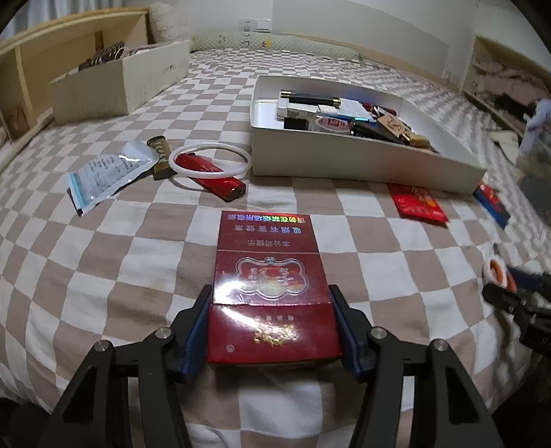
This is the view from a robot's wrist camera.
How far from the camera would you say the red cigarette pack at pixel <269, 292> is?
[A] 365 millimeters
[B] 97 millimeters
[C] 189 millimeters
B
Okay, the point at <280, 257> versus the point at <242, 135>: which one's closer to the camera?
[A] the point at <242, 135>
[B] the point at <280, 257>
B
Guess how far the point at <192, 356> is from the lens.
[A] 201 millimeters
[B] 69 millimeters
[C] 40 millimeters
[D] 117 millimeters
B
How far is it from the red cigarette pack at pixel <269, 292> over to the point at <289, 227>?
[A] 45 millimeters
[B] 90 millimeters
A
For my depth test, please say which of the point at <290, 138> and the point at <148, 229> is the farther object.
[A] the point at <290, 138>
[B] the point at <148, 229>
A
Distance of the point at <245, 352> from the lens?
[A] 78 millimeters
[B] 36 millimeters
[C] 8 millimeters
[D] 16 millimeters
A
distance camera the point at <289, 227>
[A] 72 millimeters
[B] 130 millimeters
B
